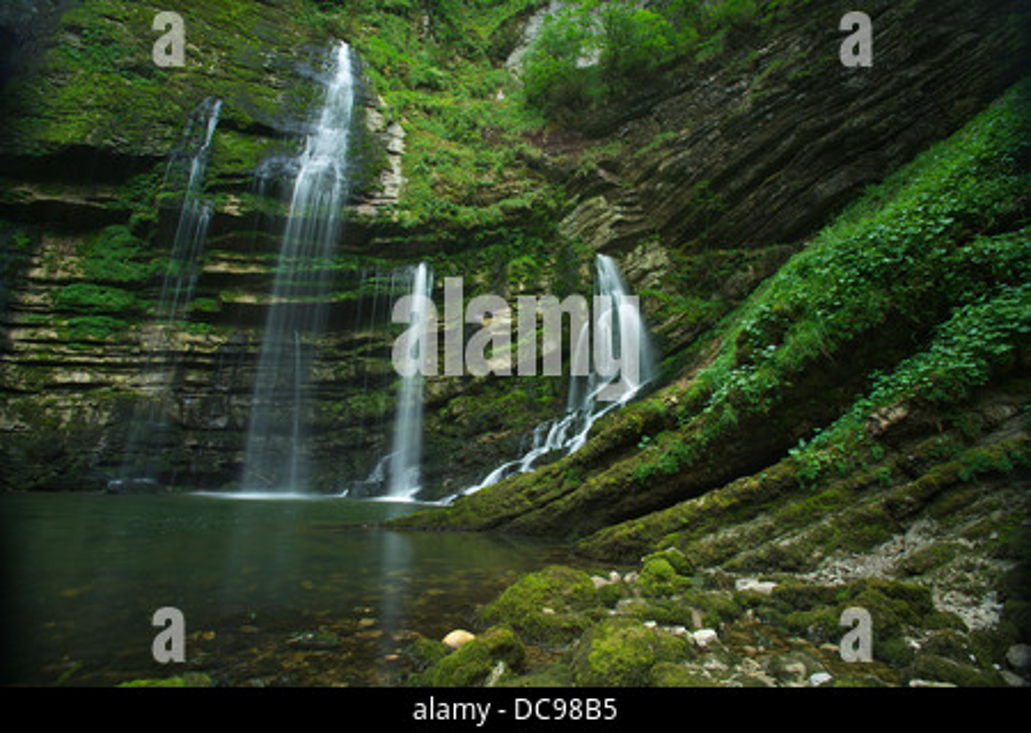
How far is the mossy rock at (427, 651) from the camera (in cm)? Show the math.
Edges: (409, 662), (440, 640)
Real size ≈ 24.1 cm
Size in pixels = √((440 - 409)² + (662 - 640)²) = 38 px
Focal length ≈ 440 px
Depth = focal length × real size / size in pixels = 440 × 24.1 / 38 = 279.1 cm
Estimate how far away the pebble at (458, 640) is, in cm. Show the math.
Edges: (445, 645), (470, 631)
Real size ≈ 19.7 cm
Size in pixels = √((470 - 445)² + (645 - 631)²) = 29 px
Depth = focal length × real size / size in pixels = 440 × 19.7 / 29 = 298.9 cm
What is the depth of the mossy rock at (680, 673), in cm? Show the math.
Edges: (650, 681), (717, 683)
Real size ≈ 33.1 cm
Size in pixels = √((717 - 650)² + (683 - 681)²) = 67 px
Depth = focal length × real size / size in pixels = 440 × 33.1 / 67 = 217.4 cm
